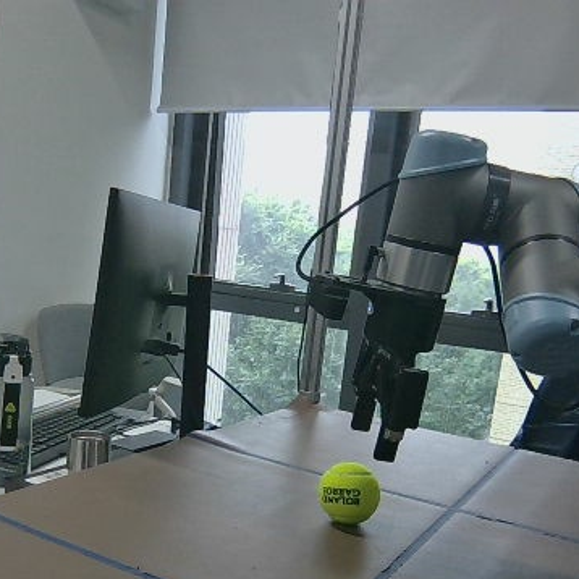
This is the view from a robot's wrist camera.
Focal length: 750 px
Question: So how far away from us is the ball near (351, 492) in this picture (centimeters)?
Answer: 80.1 cm

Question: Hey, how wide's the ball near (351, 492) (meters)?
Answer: 0.064 m

